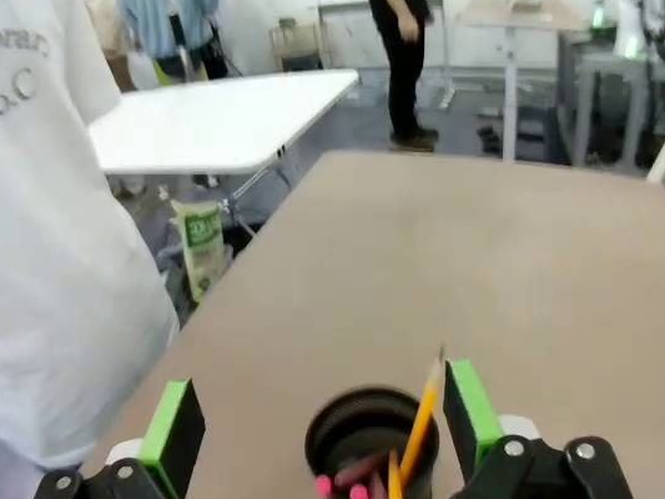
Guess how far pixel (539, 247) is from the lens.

It's 52.6 cm away.

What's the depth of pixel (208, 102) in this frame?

It's 123.0 cm away.

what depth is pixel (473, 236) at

About 56.2 cm.

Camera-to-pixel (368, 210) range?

Pixel (368, 210) sits about 64.4 cm away.

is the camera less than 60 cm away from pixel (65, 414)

yes

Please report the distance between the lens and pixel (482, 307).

That's 46.7 cm.

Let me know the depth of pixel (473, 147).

The depth is 267.1 cm.

